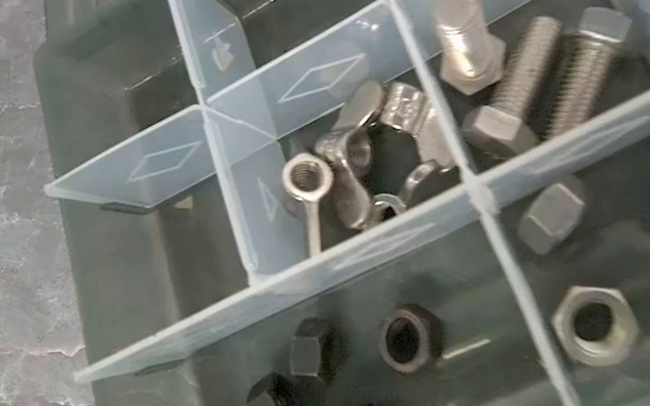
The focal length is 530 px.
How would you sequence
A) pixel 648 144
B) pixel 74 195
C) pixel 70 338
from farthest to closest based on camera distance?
1. pixel 70 338
2. pixel 74 195
3. pixel 648 144

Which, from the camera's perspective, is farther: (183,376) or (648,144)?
(183,376)

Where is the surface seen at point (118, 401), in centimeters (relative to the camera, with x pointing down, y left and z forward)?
(6.5, 7.2, 20.6)

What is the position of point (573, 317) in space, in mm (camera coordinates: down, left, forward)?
(34, -82, 172)

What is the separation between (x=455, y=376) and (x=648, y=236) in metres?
0.082

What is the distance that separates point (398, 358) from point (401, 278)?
0.091 feet

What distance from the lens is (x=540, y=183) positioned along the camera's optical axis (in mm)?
180

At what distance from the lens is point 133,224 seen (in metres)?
0.247

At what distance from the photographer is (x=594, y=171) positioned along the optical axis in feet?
0.603

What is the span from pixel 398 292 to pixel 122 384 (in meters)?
0.106

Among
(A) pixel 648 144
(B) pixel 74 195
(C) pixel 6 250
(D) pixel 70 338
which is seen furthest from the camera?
(C) pixel 6 250

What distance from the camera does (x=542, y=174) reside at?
6.50 inches

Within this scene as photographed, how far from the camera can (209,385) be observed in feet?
0.779

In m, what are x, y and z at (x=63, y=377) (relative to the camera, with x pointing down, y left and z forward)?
(0.075, 0.121, 0.273)

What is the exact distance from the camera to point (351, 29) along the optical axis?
172 millimetres

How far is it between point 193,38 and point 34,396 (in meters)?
0.186

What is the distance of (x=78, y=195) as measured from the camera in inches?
8.72

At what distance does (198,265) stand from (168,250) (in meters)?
0.017

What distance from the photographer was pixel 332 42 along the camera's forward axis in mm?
176

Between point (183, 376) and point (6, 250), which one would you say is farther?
point (6, 250)

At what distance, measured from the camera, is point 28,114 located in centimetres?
30.7

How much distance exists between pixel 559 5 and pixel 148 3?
16.8cm
